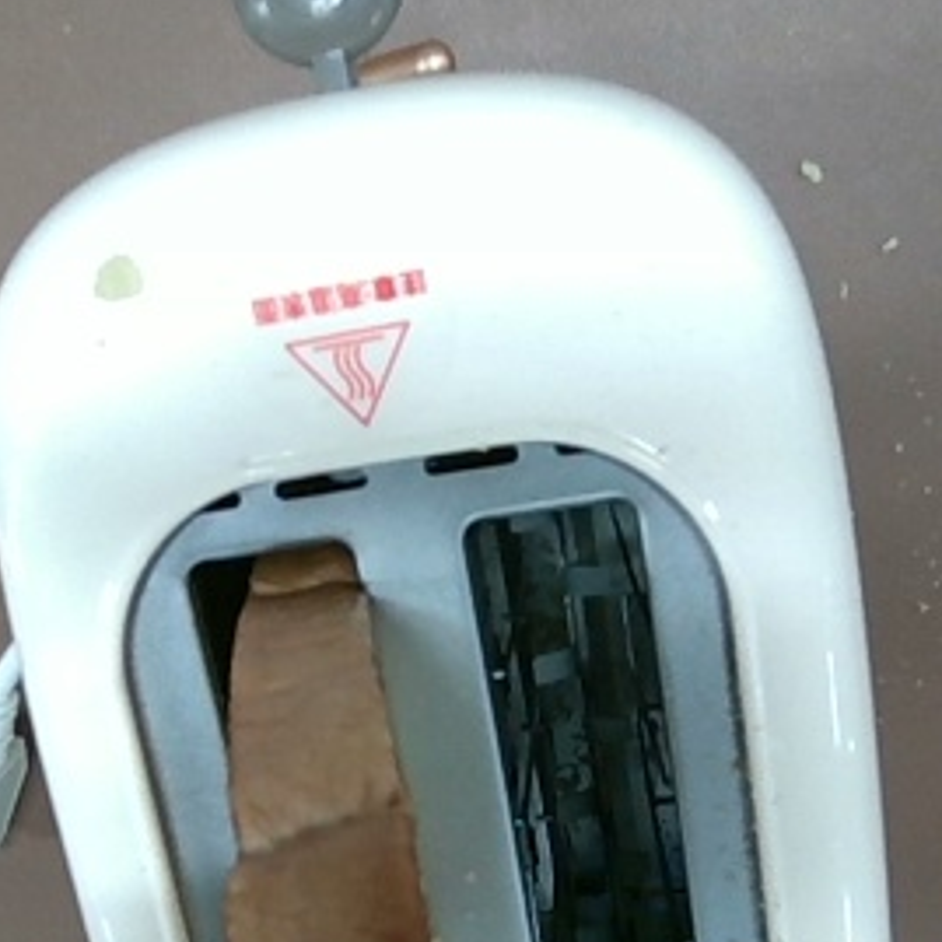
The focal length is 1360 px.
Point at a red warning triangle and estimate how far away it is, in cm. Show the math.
Position in the image: (351, 365)
Edge pixels: (347, 330), (365, 423)
Size in the image = √((365 - 347)² + (423 - 330)²) = 95 px
Physical size ≈ 1.3 cm
Depth = focal length × physical size / size in the image = 1360 × 1.3 / 95 = 18.6 cm
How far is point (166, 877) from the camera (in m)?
0.21
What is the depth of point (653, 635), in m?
0.20
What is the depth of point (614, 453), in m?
0.19
